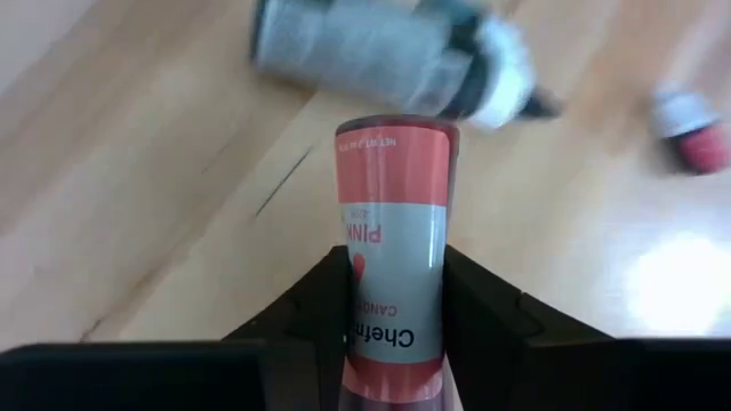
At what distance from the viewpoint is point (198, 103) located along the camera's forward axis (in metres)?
0.128

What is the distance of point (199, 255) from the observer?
126 mm

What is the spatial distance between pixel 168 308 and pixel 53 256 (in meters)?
0.037

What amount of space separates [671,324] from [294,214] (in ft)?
0.644

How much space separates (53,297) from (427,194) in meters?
0.117

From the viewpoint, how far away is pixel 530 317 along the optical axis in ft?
0.210

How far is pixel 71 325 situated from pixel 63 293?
10 millimetres

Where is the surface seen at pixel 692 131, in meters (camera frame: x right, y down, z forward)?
(0.160, -0.035, 0.178)

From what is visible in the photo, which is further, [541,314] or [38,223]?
[38,223]

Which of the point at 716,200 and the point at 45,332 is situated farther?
the point at 716,200

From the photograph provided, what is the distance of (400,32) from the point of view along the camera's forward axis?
0.375 ft

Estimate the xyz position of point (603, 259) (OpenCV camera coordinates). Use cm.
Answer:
(11.5, 2.7, 17.6)

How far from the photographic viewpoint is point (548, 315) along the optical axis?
65 millimetres

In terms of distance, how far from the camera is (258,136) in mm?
134

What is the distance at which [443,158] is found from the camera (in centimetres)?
9.1

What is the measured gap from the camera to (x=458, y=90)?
12.3 centimetres

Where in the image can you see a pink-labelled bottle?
(394, 217)

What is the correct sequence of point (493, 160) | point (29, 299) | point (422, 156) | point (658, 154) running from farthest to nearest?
point (658, 154) → point (493, 160) → point (29, 299) → point (422, 156)
